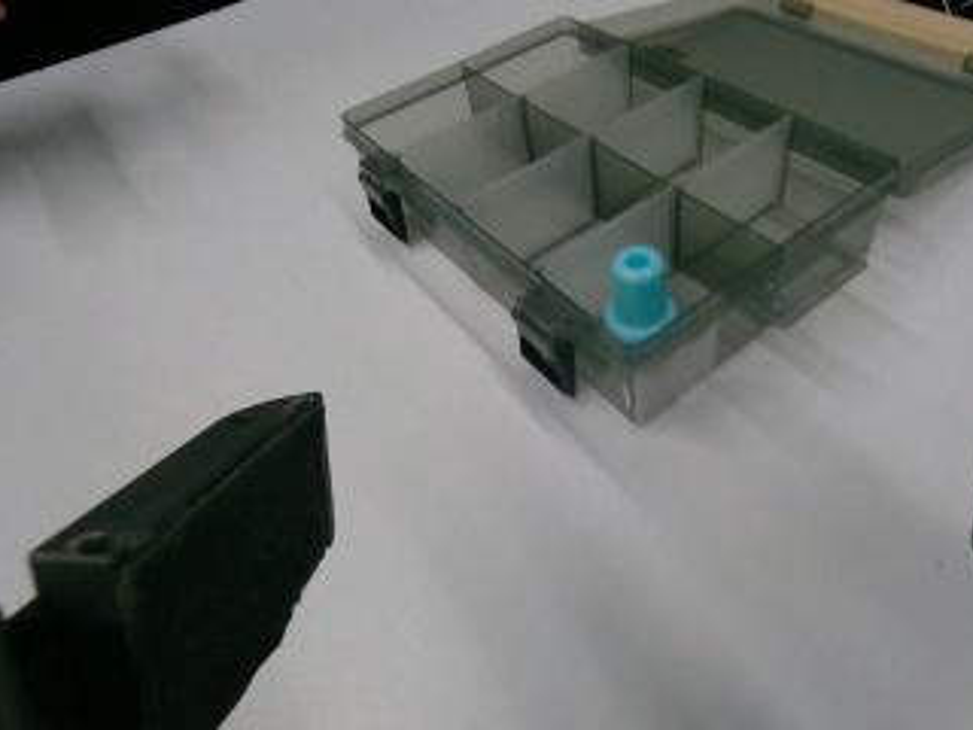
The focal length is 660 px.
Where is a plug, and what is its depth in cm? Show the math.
Location: (640, 293)
Edges: (605, 301), (667, 285)
Size in the image = sqrt((667 - 605)^2 + (301 - 285)^2) = 64 px
Actual size: about 2.2 cm
Distance from the camera = focal length * actual size / size in the image = 660 * 2.2 / 64 = 22.7 cm
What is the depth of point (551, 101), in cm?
30.1
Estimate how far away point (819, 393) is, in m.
0.222
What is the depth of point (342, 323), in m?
0.269
